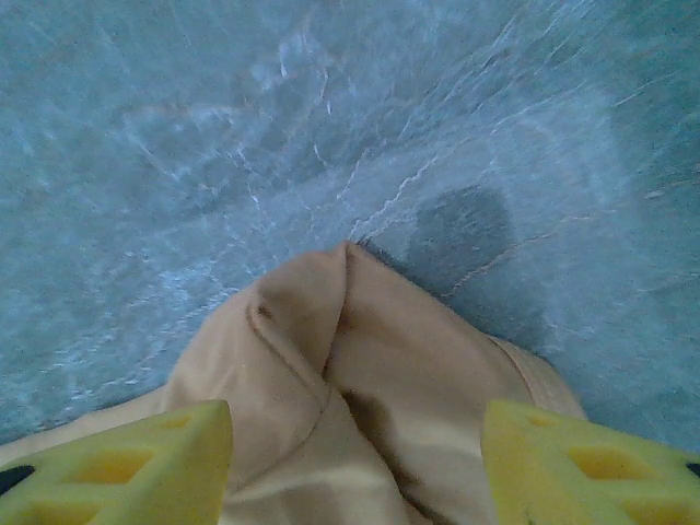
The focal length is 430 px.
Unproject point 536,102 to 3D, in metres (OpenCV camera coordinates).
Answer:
(0.054, -0.046, 0.126)

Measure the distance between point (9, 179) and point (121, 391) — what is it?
98 mm

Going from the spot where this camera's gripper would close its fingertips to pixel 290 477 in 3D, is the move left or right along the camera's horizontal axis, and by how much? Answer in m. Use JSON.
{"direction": "left", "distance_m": 0.020}

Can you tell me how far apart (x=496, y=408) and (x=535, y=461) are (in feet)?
0.060

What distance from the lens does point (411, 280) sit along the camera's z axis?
0.139m

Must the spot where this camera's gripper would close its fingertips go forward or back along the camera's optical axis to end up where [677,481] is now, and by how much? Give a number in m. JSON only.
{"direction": "back", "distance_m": 0.034}

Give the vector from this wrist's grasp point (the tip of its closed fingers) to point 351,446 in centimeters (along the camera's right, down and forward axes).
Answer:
(-0.1, 2.3, 3.9)

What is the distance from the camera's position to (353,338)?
0.458ft

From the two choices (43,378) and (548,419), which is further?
(43,378)

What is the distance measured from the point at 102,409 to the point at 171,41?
0.146m

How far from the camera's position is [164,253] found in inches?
6.29

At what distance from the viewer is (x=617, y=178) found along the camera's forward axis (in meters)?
0.123

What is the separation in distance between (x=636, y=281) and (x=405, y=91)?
9.0 centimetres

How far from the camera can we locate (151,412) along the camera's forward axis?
0.531 feet

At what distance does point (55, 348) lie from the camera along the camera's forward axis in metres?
0.176

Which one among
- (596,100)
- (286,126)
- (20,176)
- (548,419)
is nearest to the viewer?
(548,419)

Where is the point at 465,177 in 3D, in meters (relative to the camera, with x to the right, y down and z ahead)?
(0.034, -0.025, 0.133)

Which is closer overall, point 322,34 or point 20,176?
point 322,34

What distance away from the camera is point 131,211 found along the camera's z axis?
6.35 inches

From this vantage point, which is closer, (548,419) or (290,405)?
(548,419)

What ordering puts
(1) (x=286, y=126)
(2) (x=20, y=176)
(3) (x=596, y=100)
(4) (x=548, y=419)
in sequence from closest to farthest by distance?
(4) (x=548, y=419) → (3) (x=596, y=100) → (1) (x=286, y=126) → (2) (x=20, y=176)

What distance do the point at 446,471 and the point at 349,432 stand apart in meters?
0.033

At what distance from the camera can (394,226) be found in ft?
0.456

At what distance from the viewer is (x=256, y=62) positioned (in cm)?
14.5

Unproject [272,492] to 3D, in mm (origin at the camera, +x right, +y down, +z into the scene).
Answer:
(-25, 72, 132)

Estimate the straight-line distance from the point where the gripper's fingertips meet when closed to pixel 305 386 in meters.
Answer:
0.039

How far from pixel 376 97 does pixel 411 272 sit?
57mm
